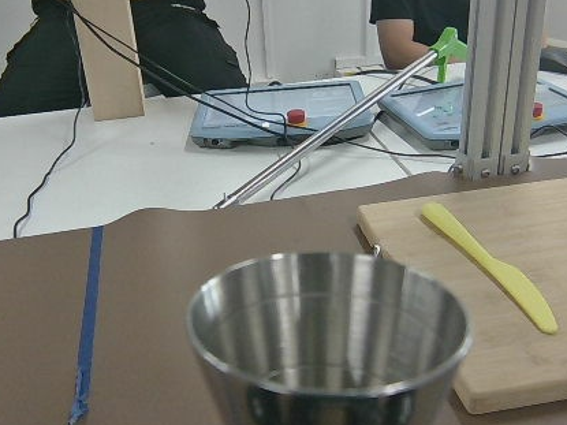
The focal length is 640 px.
Of pixel (521,152) and pixel (63,401), which sits deeper in the scene?
pixel (521,152)
Need the farther of pixel (489,416) and pixel (283,144) from the camera.
pixel (283,144)
Nearer to camera: pixel (183,219), or pixel (391,33)?
pixel (183,219)
So how far away from us is pixel (515,418) in this picture? Give it in centimetres. Just the number.
38.0
